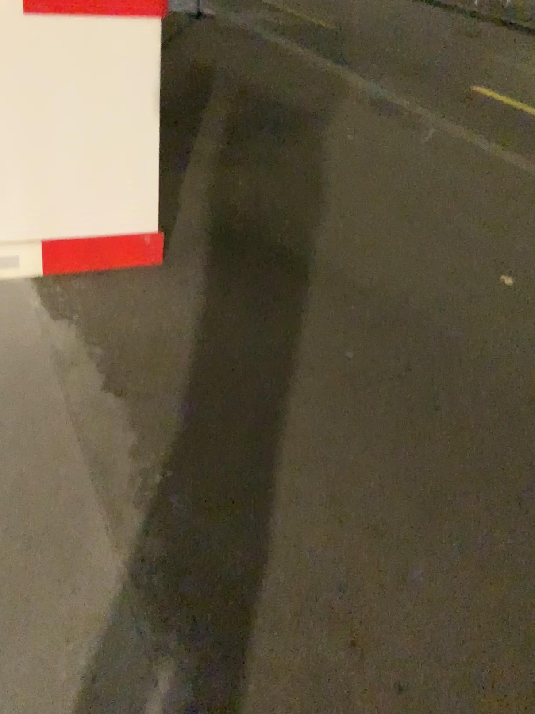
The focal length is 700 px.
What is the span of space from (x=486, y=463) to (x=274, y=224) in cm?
176

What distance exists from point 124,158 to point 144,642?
1.88 m

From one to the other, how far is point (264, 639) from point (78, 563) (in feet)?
1.53

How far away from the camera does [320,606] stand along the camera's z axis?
1.64 meters

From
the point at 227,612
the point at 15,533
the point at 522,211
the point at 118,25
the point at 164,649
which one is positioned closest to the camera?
the point at 164,649

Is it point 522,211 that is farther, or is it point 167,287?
point 522,211

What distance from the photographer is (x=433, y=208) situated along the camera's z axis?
13.3 ft

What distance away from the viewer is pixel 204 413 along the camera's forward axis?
7.12 ft

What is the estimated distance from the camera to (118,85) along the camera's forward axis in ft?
8.41

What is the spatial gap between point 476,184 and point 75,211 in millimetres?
2763

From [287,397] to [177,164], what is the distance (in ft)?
7.78

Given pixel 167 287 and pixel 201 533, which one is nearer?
pixel 201 533

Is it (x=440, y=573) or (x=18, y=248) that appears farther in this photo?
(x=18, y=248)

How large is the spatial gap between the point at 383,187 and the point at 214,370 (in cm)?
232

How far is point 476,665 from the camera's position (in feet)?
5.15

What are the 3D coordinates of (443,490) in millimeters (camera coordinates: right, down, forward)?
(503, 380, 2027)

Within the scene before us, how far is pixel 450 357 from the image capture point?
261 cm

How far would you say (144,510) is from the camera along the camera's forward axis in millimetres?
1796

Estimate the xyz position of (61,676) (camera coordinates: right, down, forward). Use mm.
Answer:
(-411, 636, 1421)

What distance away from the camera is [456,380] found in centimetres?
249

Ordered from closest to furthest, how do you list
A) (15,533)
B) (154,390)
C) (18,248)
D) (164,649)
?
(164,649), (15,533), (154,390), (18,248)

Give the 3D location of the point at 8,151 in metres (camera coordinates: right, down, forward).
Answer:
(-0.94, -0.75, 2.51)

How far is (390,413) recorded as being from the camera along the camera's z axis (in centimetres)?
229
